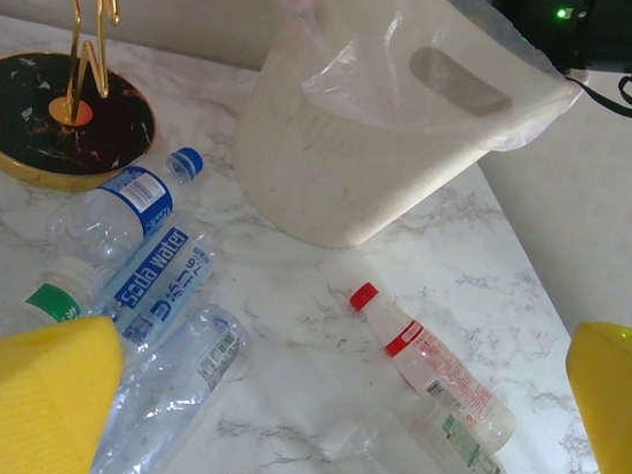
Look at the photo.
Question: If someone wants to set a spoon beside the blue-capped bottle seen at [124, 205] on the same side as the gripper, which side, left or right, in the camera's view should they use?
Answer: Right

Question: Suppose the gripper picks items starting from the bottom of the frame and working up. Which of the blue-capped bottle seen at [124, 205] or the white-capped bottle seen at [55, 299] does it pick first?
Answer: The white-capped bottle

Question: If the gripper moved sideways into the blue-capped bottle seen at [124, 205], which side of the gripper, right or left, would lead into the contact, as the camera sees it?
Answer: Left

